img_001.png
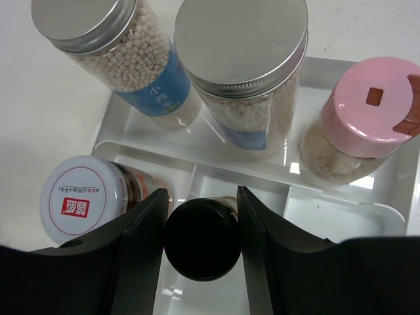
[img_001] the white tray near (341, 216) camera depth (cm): 21.5
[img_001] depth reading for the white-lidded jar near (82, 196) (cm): 16.7
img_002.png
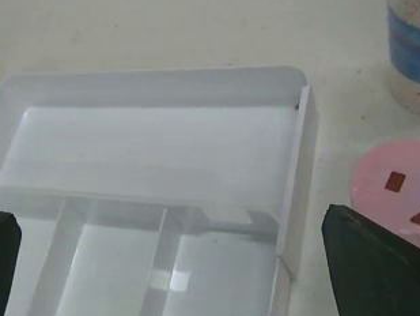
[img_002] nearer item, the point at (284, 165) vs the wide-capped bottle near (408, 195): wide-capped bottle near (408, 195)
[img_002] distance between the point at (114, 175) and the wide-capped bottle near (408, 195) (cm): 24.3
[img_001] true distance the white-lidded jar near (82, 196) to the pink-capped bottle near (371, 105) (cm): 17.7
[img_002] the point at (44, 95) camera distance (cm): 46.6
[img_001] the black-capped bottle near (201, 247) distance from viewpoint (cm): 12.3
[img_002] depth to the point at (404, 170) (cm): 23.8
